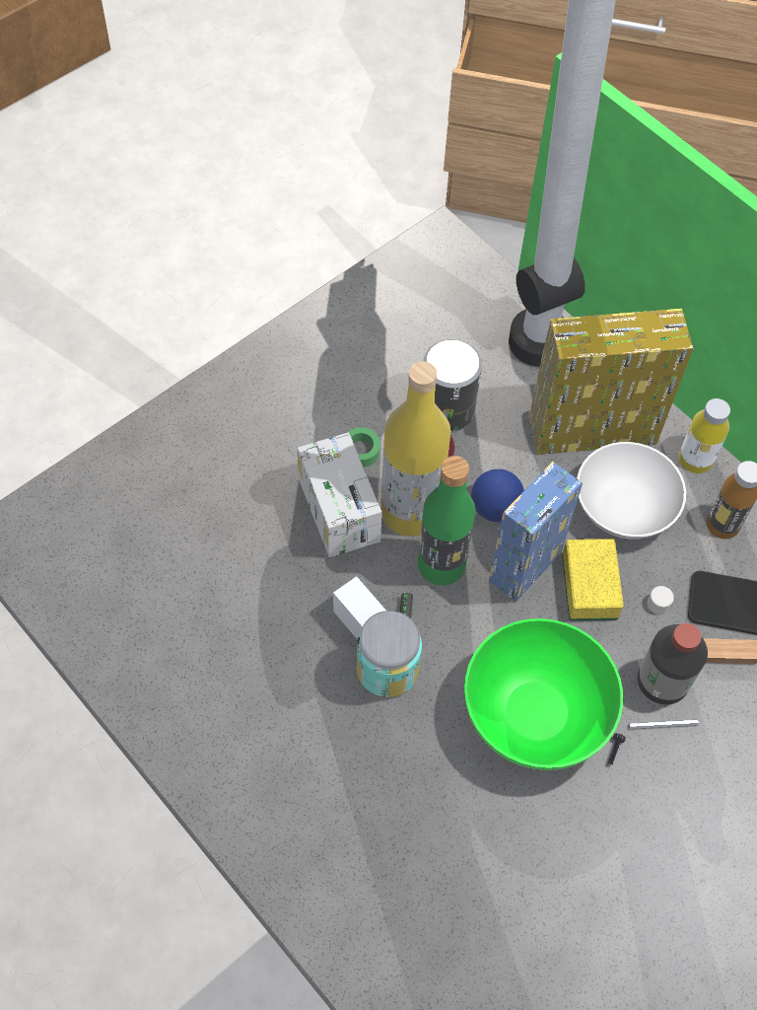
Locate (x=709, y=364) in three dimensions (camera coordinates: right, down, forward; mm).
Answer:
(503, -214, 2049)

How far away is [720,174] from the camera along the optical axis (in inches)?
71.05

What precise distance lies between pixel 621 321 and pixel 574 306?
0.66m

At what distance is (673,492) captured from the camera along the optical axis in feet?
5.57

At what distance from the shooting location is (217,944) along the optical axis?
2227 millimetres

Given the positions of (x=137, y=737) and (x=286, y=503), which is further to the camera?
(x=286, y=503)

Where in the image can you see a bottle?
[672,663]

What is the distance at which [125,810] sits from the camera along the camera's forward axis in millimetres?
2334

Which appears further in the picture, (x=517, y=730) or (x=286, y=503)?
(x=286, y=503)

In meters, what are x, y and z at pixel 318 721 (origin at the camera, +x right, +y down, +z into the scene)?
(-0.069, 0.252, 1.566)

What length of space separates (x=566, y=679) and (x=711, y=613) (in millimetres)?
203

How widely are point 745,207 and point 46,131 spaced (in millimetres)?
1882

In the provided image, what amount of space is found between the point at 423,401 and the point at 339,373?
0.36 meters

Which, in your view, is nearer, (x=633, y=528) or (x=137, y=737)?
(x=137, y=737)

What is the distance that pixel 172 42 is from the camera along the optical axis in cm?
326.3

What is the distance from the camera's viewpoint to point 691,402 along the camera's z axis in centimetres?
214.5

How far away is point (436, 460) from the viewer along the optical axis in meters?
1.54

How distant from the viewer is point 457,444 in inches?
69.21
